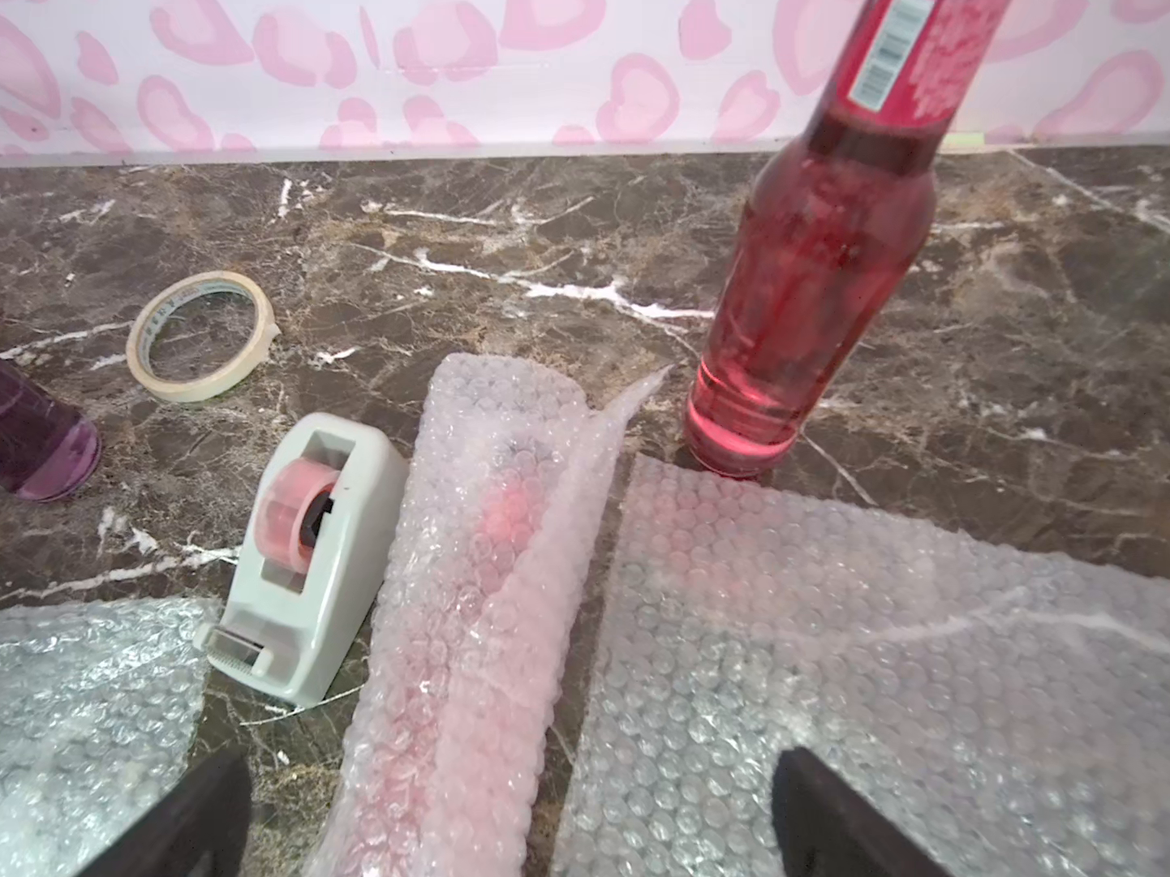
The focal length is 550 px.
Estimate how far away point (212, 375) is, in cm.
32.9
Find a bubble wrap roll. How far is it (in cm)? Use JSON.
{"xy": [411, 875], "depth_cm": 16.2}
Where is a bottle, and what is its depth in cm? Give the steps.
Pixel: (839, 209)
Opposite edges: (767, 165), (915, 255)
Apparent size = sqrt((915 - 767)**2 + (255 - 165)**2) = 173 px
Physical size ~ 5.0 cm
Distance from the camera = focal length * physical size / apparent size = 550 * 5.0 / 173 = 15.9 cm
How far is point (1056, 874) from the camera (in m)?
0.19
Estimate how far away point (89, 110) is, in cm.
45.8
